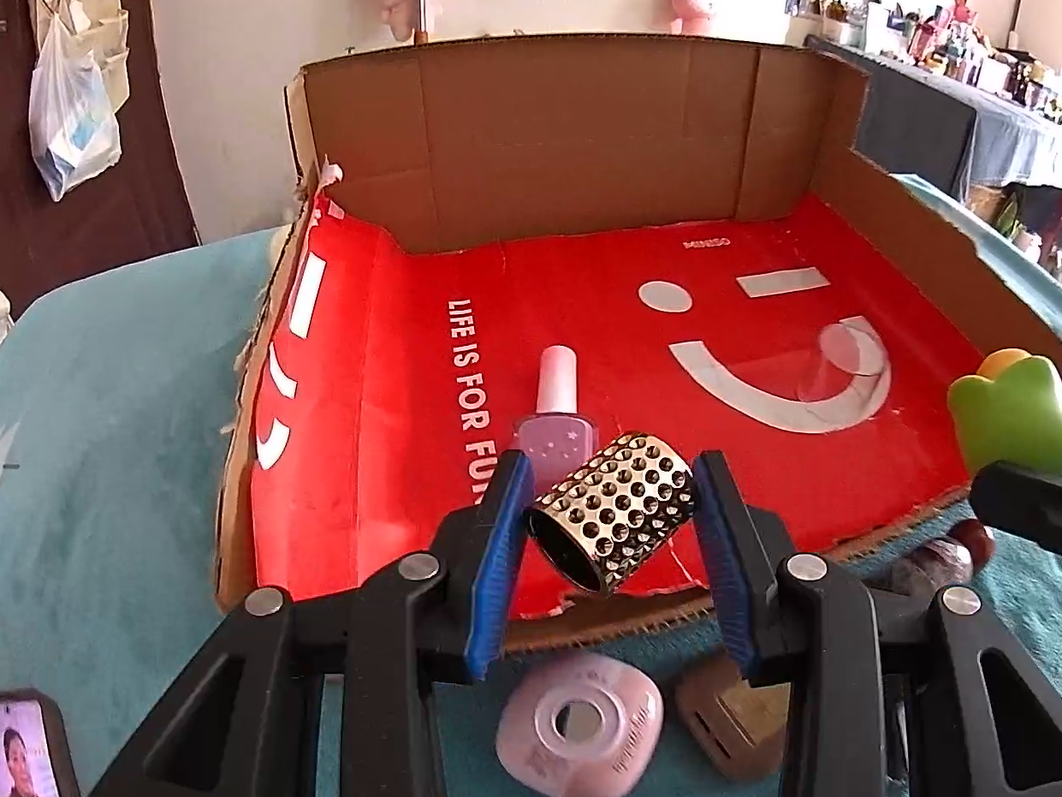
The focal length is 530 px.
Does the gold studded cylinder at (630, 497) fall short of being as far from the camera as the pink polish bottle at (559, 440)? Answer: Yes
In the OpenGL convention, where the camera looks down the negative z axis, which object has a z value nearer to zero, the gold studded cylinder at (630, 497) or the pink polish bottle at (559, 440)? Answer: The gold studded cylinder
